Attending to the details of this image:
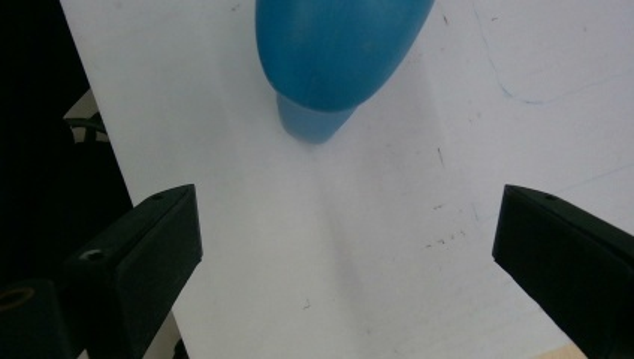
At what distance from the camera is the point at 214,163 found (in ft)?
0.82

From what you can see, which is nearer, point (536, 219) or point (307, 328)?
point (536, 219)

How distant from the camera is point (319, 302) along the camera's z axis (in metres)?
0.26

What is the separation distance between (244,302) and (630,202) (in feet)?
1.05

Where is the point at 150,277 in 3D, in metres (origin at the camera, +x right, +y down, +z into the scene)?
(-0.036, 0.021, 0.070)

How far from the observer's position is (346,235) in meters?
0.26

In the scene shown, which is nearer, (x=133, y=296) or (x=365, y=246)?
(x=133, y=296)

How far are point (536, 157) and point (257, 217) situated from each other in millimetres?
226

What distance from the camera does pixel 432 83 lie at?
254 millimetres

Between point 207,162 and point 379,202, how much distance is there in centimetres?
13.7

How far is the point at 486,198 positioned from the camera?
0.26m

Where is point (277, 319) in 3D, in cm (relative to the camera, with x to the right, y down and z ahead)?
(-3.1, 11.1, 25.5)

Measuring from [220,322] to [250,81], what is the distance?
0.620 ft

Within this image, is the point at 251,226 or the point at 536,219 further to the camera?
the point at 251,226

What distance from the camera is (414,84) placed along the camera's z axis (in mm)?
253

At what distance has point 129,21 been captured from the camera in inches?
9.63

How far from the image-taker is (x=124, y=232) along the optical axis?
0.227 ft

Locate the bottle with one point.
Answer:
(337, 51)
